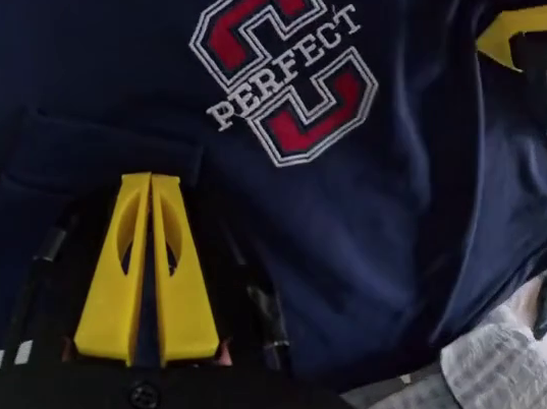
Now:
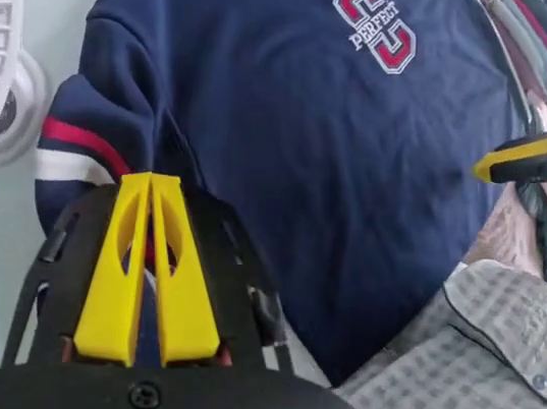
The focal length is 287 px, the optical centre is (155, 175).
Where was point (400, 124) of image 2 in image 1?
[290, 243]
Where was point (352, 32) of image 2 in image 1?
[219, 98]
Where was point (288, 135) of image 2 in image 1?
hidden
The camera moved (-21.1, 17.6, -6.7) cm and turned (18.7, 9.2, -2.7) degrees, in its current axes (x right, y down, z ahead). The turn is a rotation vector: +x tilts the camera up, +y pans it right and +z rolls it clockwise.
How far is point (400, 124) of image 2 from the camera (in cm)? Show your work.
Same point in image 1: (290, 243)
Lens distortion: too large to triangulate
Estimated depth: about 25.2 cm
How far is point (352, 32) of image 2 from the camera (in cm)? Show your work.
Same point in image 1: (219, 98)
Lens distortion: too large to triangulate
Estimated depth: about 25.8 cm
